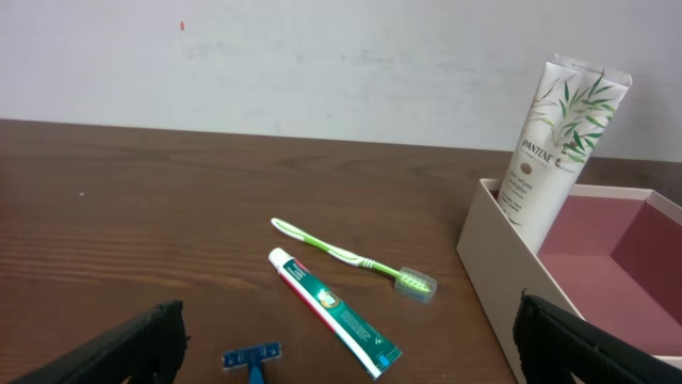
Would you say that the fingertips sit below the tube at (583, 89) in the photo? yes
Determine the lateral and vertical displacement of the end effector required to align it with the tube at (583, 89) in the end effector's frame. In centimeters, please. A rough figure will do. right: 17 cm and up: 3 cm
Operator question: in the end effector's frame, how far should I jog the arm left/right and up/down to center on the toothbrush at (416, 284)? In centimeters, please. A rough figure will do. right: 7 cm and down: 14 cm
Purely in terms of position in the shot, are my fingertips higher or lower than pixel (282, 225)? lower
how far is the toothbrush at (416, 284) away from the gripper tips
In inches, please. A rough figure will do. 9 in
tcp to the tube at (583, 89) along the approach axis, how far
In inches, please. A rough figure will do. 7 in
